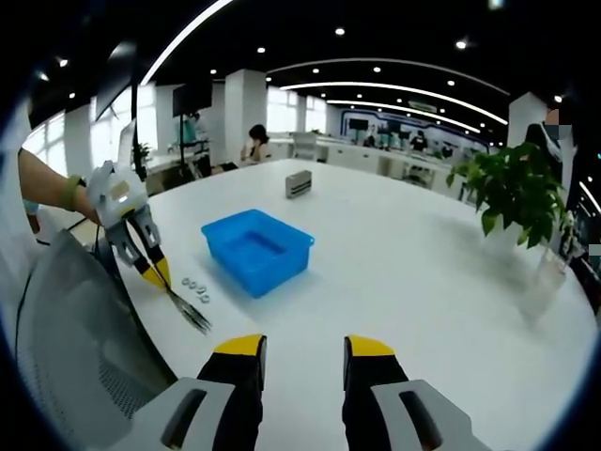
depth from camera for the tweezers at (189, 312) 0.23 m
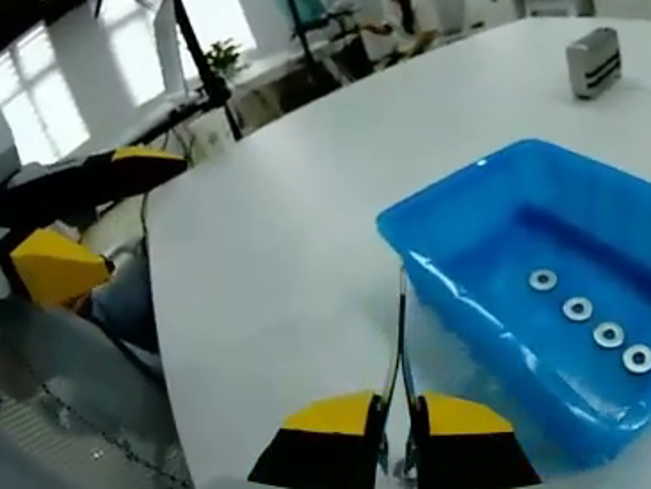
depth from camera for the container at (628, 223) 0.15 m
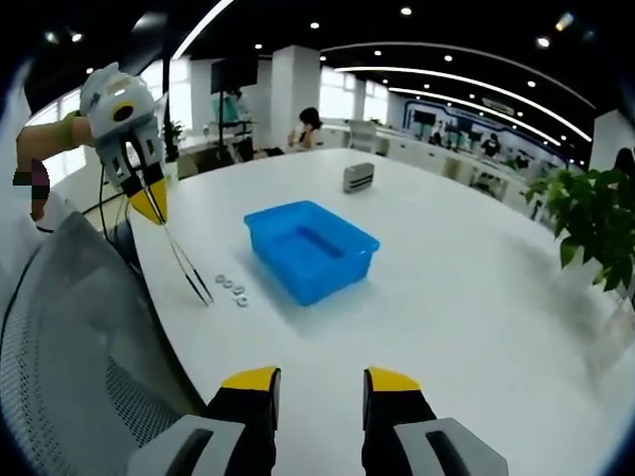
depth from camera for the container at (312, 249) 0.35 m
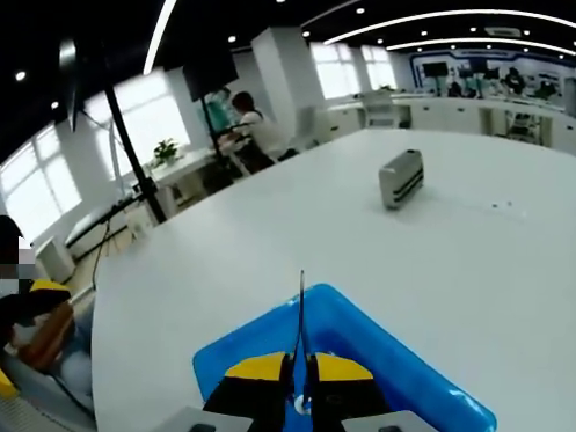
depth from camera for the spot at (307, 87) 3.81 m
